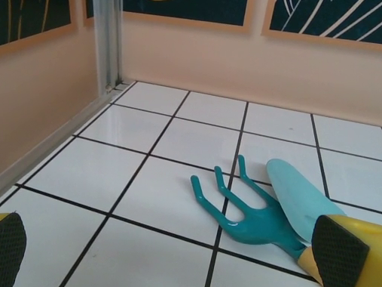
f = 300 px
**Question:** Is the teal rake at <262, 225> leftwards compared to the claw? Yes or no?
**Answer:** no

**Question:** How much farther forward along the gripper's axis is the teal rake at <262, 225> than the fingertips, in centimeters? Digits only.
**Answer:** 12

